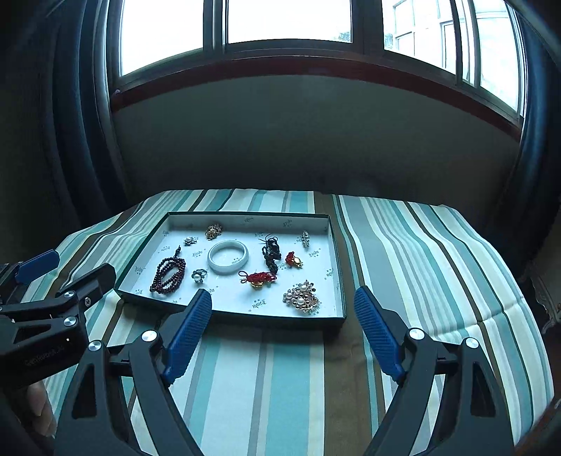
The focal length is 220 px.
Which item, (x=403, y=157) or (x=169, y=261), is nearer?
(x=169, y=261)

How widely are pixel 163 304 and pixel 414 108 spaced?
891 mm

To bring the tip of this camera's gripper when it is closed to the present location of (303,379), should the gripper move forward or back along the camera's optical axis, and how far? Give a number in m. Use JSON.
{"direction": "forward", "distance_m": 0.067}

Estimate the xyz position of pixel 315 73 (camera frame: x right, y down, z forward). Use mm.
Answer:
(101, -521, 539)

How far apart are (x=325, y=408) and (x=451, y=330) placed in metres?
0.21

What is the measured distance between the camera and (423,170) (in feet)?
2.31

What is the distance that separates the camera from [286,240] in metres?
0.38

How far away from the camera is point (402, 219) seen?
468mm

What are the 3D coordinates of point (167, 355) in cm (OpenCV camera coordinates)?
(-4.6, 4.8, 6.6)

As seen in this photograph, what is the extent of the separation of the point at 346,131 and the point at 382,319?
0.72 meters

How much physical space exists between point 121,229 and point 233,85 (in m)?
0.57

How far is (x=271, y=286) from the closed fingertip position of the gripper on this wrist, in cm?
17.9

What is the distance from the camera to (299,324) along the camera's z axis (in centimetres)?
23.4

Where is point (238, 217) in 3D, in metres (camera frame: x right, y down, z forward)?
(-0.085, -0.033, 0.400)

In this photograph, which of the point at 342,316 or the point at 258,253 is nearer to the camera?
the point at 342,316

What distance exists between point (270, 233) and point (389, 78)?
26.00 inches

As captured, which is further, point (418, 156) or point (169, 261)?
point (418, 156)

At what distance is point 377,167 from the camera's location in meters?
0.73

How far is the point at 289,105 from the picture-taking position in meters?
0.62

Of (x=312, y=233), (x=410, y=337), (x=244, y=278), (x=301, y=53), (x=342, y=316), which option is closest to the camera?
(x=410, y=337)

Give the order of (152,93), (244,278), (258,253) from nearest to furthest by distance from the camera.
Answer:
1. (244,278)
2. (258,253)
3. (152,93)

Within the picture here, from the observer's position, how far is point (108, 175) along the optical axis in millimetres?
670

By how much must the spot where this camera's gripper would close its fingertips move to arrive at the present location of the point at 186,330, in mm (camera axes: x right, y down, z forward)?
(-46, 7, -45)

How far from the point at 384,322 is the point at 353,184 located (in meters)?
0.77

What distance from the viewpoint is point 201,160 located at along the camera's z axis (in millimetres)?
752

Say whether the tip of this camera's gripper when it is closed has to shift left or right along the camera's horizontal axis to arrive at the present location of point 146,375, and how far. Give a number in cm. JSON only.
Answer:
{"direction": "left", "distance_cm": 4.8}

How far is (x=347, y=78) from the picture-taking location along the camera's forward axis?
0.54 meters
